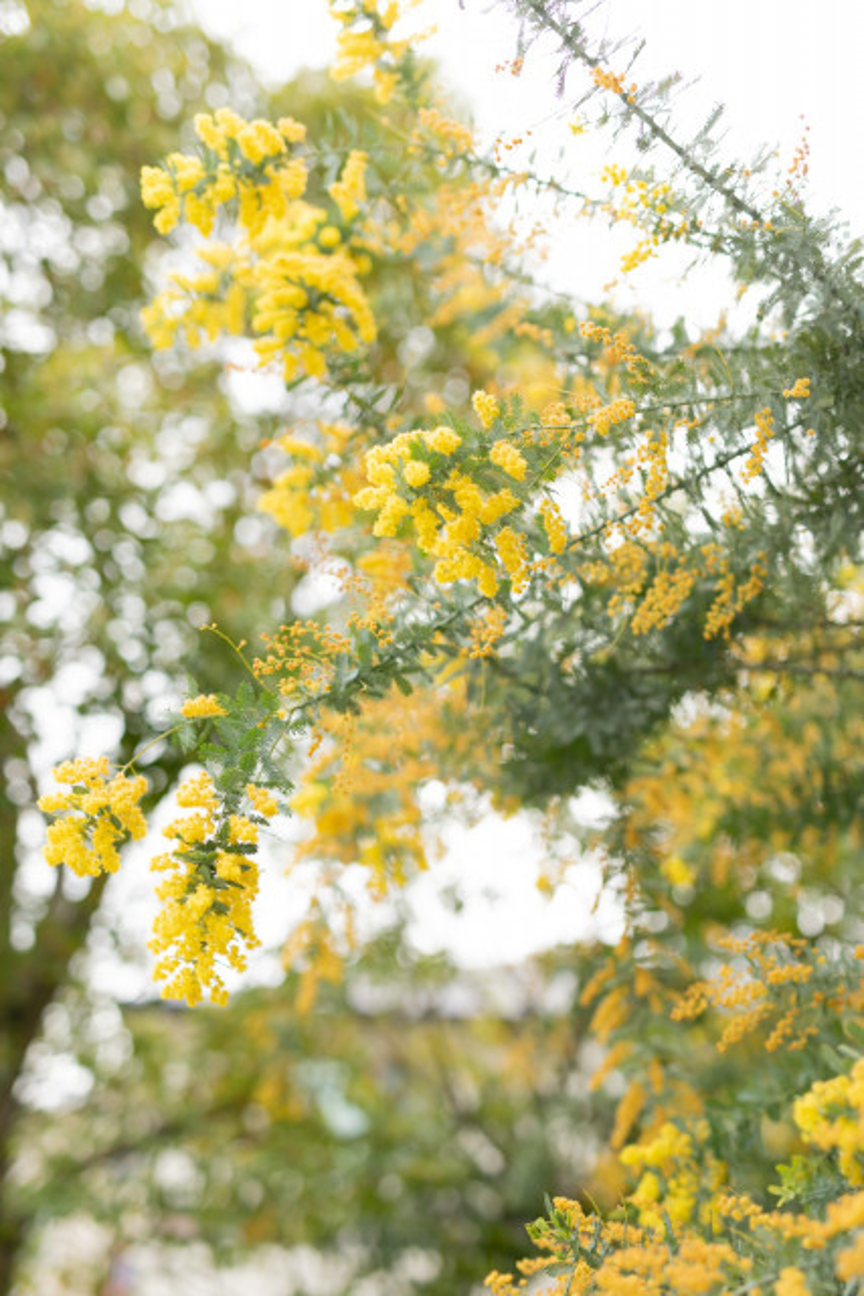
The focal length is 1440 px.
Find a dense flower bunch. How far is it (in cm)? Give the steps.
Position in the image: (266, 246)
Endpoints: (201, 116), (322, 373)
Apparent size = sqrt((322 - 201)^2 + (373 - 116)^2) = 284 px
Physical size ≈ 13.0 cm
Depth = focal length * physical size / apparent size = 1440 * 13.0 / 284 = 65.9 cm
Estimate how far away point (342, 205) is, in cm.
67.5
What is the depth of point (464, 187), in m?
0.683
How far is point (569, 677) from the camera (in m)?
0.675
